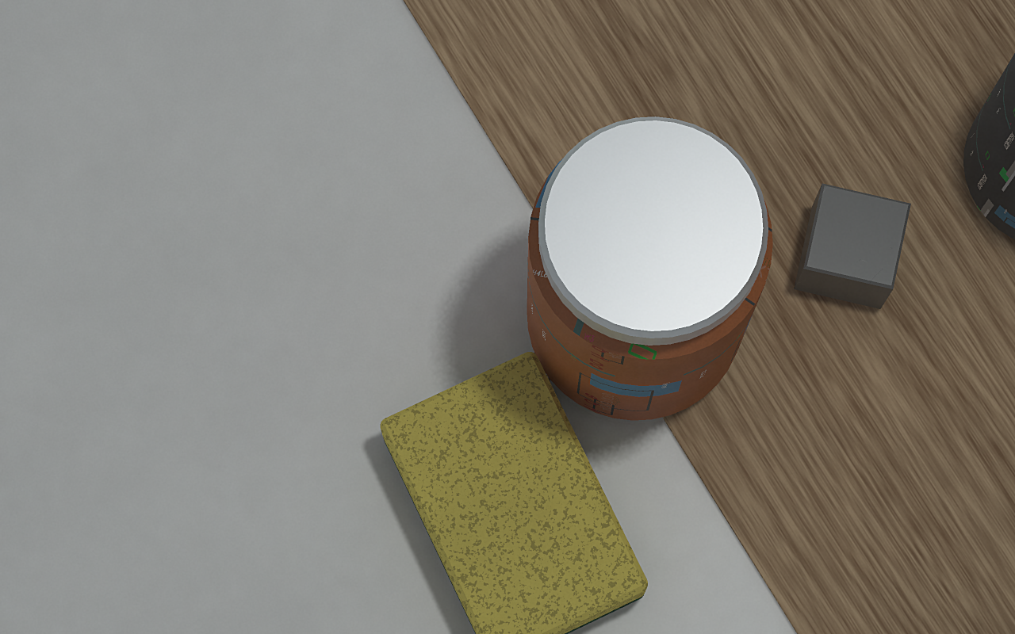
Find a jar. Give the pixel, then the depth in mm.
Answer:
[645, 266], 814 mm

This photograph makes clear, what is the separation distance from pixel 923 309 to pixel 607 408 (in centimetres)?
13.4

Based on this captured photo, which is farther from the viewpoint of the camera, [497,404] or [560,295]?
[497,404]

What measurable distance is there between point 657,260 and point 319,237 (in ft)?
0.634

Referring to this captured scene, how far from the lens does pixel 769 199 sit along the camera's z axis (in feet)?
3.156

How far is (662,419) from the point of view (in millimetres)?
945

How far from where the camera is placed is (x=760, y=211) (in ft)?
2.684

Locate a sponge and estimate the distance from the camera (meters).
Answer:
(514, 504), 0.909 meters

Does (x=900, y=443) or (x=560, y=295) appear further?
(x=900, y=443)

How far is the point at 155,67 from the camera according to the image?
978 millimetres

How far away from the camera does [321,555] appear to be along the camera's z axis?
3.061 feet

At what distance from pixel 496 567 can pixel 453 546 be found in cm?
1.8

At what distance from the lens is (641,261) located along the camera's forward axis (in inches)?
32.06

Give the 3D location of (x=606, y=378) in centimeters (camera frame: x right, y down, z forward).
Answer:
(3.5, 2.2, 87.0)

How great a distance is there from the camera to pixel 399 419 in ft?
3.006

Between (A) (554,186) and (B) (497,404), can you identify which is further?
(B) (497,404)

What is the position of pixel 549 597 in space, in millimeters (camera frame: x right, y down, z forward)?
(16, 104, 901)

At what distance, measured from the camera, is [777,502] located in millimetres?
935

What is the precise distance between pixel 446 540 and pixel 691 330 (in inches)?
5.89
